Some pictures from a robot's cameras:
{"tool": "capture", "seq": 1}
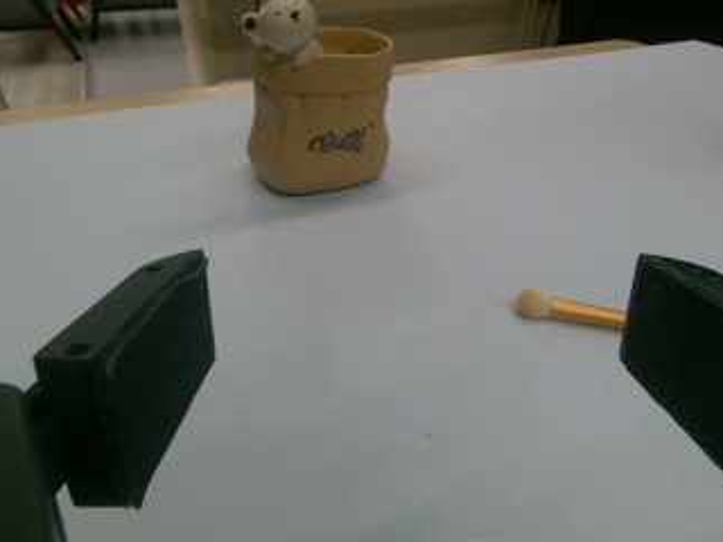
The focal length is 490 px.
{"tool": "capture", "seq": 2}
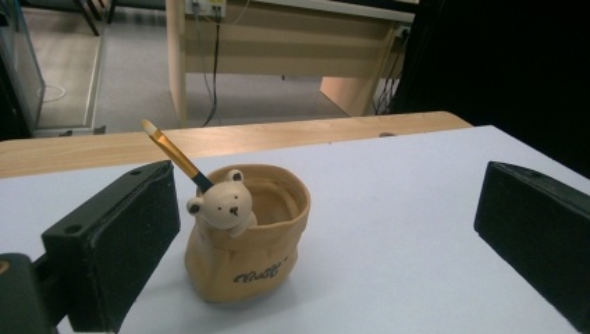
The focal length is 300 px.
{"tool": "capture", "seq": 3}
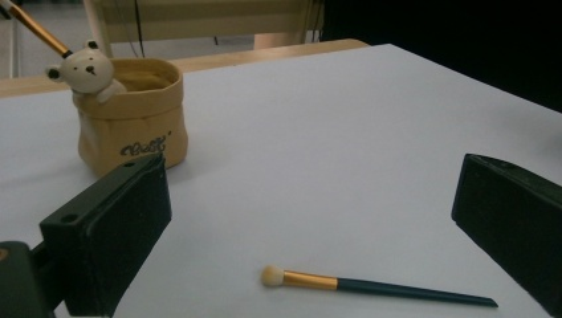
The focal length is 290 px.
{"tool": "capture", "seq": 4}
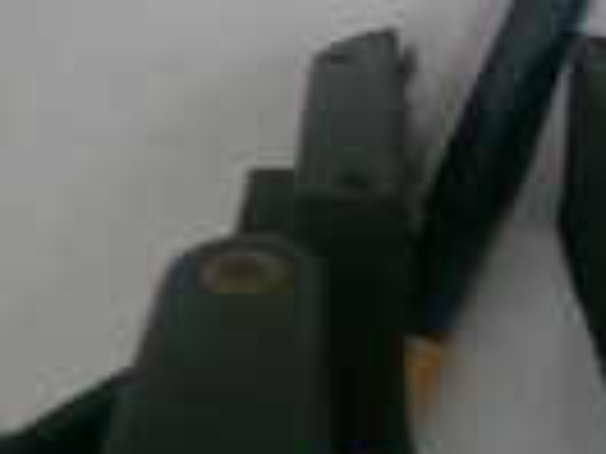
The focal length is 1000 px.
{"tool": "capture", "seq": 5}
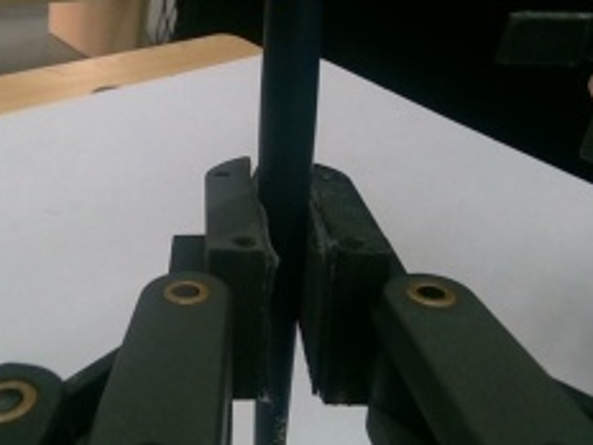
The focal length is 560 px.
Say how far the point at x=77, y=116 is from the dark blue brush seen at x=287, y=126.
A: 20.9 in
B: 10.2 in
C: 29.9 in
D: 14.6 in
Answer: D
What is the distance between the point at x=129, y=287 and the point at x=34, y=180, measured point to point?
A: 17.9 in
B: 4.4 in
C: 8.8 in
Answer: B
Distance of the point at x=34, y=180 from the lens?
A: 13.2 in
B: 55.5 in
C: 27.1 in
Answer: A
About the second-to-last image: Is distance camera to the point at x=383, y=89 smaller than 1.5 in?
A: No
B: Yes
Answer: A
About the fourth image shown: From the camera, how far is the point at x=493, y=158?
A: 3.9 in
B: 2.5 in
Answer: A
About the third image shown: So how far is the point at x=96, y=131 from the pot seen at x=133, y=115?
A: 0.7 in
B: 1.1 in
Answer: B
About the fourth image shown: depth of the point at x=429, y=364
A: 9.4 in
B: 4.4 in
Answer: B
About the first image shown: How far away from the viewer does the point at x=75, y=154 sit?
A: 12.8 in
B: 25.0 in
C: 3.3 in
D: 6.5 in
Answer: A
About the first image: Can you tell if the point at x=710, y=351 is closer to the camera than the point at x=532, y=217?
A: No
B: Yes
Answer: B
